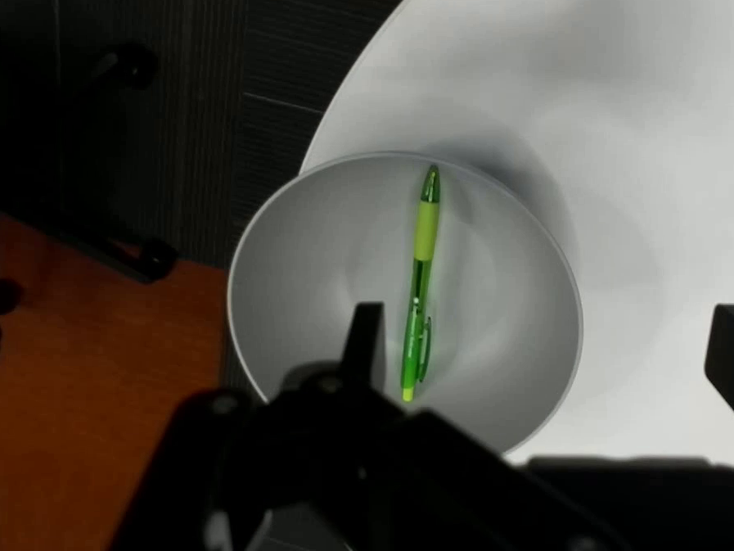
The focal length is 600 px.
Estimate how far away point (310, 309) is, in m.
0.342
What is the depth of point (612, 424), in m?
0.367
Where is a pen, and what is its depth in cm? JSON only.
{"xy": [425, 231], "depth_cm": 31.5}
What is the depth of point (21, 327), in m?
1.374
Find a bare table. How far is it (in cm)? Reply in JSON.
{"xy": [722, 165], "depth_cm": 30.2}
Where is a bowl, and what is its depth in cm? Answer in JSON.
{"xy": [526, 330], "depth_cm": 33.0}
